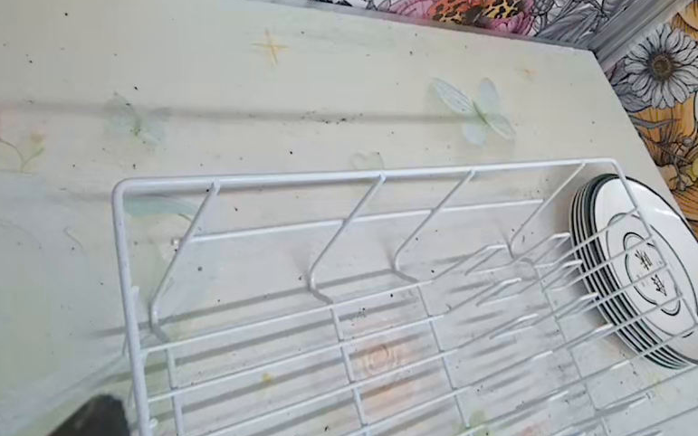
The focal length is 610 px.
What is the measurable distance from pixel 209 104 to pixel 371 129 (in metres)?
0.152

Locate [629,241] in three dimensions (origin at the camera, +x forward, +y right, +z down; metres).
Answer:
(0.658, 0.311, 0.023)

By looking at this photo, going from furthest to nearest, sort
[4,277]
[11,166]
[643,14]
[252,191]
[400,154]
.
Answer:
[643,14] → [400,154] → [252,191] → [11,166] → [4,277]

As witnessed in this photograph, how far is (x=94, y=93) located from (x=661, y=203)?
605 mm

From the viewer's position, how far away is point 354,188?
531 mm

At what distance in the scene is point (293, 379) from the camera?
0.438 m

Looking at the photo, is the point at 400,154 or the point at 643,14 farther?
the point at 643,14

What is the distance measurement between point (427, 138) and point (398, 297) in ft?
0.556

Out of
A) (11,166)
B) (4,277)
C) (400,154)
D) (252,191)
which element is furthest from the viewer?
(400,154)

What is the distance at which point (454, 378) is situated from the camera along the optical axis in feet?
1.655

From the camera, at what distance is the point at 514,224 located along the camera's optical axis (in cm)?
61.9

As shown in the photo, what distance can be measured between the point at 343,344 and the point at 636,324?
1.010 feet

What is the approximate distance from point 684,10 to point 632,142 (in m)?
0.217

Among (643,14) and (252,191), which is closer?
(252,191)

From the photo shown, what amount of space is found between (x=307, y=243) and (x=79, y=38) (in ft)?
0.713

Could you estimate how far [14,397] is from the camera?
1.183ft

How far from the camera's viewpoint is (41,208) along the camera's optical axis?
401 millimetres

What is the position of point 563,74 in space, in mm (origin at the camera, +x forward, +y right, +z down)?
(812, 303, -189)

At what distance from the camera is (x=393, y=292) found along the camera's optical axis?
0.502 meters

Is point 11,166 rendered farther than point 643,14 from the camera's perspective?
No

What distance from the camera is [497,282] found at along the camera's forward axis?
1.871ft

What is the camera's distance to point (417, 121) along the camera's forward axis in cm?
61.0

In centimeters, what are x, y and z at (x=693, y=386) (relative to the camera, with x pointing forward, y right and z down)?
(65.7, 37.2, 16.6)
